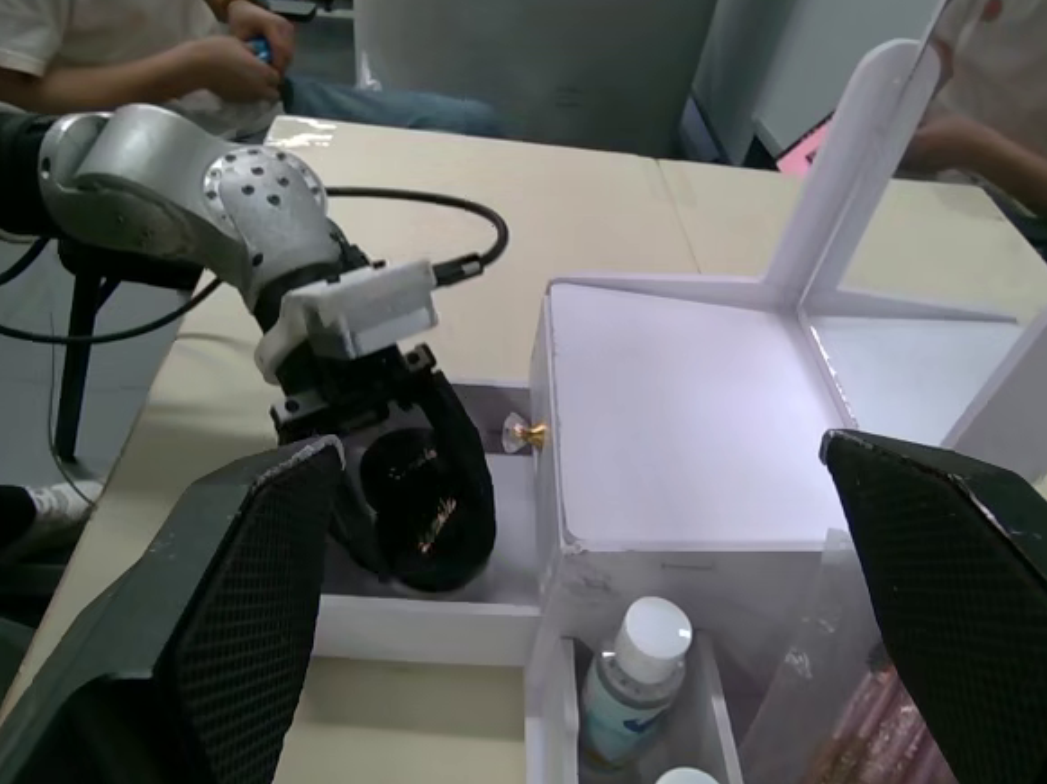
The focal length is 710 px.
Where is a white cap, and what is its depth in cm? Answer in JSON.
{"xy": [653, 640], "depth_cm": 23.1}
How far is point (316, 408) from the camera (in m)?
0.291
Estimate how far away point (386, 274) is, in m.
0.259
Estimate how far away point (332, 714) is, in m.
0.306
